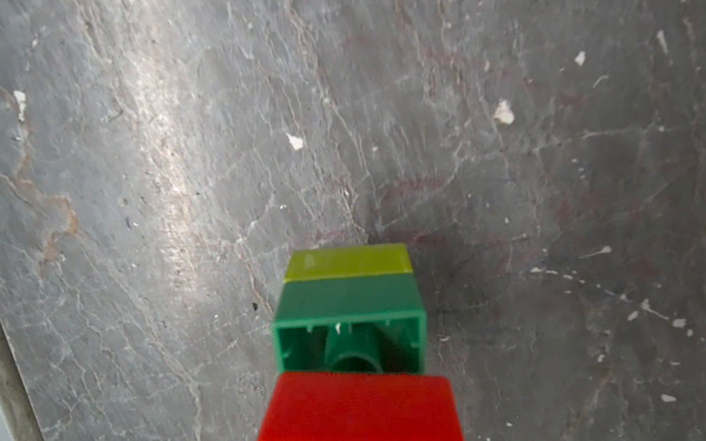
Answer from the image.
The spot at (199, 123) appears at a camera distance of 160 millimeters.
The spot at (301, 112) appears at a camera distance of 158 millimeters.
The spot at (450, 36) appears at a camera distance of 150 millimeters.
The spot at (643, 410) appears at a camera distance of 190 millimeters.
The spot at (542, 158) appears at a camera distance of 160 millimeters.
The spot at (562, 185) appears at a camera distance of 162 millimeters.
